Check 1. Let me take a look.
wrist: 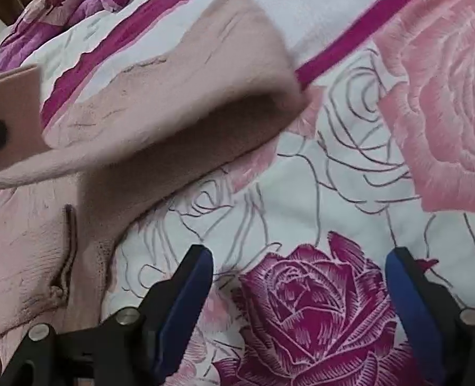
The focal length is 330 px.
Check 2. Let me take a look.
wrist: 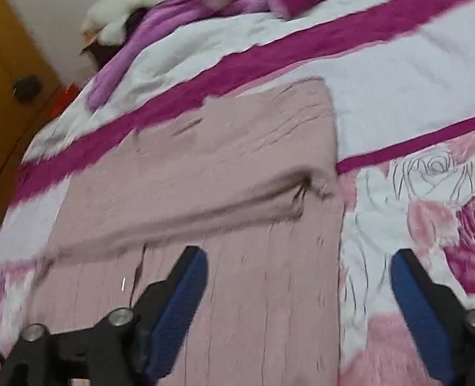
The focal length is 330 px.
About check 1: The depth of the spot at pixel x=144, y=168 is 7.0 in.
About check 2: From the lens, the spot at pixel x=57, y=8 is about 72.9 in away.
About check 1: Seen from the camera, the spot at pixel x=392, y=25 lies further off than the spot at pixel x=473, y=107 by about 1.3 in.
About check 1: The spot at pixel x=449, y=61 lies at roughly 3.7 in from the camera.
